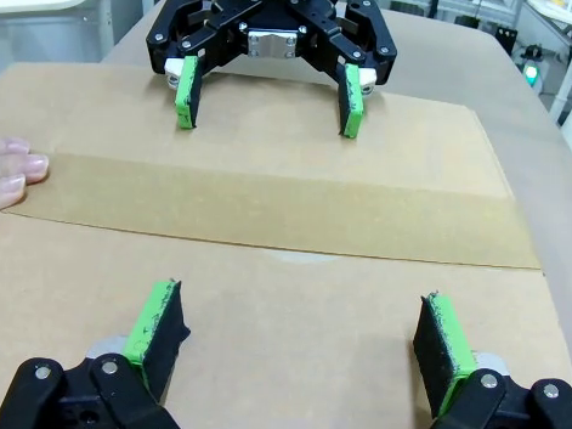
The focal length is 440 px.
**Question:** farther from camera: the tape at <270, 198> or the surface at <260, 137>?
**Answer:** the surface at <260, 137>

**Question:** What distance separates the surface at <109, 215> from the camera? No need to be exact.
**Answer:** 7 inches

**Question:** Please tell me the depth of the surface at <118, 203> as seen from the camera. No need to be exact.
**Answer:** 8 inches

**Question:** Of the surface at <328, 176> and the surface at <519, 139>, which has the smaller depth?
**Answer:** the surface at <328, 176>

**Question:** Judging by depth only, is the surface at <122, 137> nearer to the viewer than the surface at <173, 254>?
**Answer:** no

